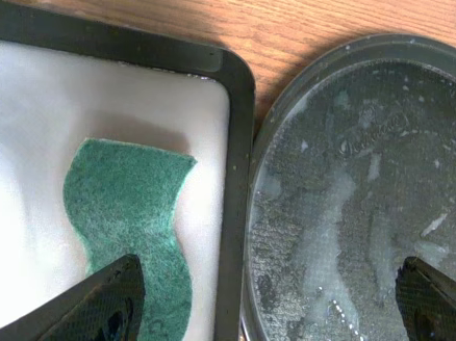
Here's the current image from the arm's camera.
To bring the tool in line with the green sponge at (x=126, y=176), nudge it left.
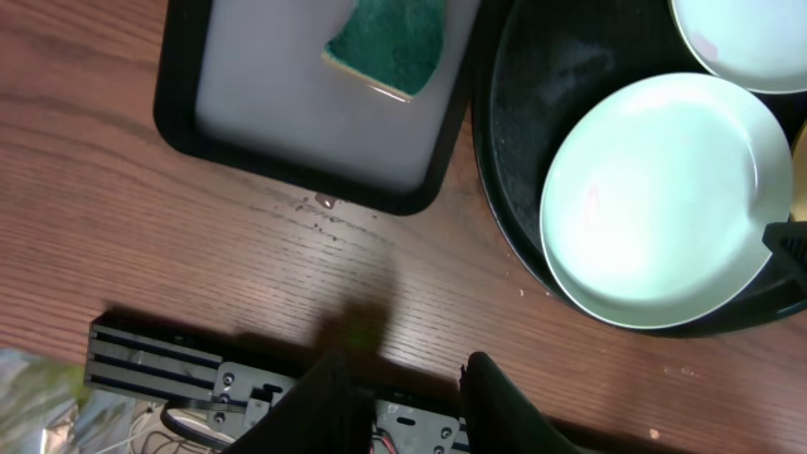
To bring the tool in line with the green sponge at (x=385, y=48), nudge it left.
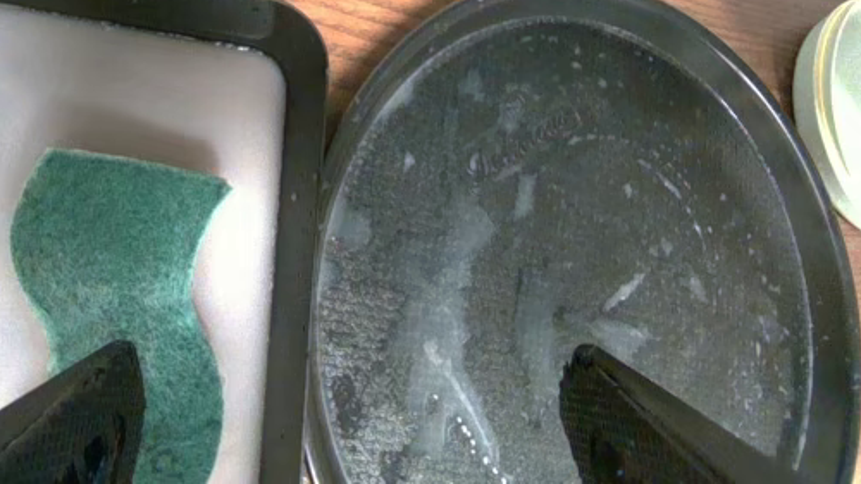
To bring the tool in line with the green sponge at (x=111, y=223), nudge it left.
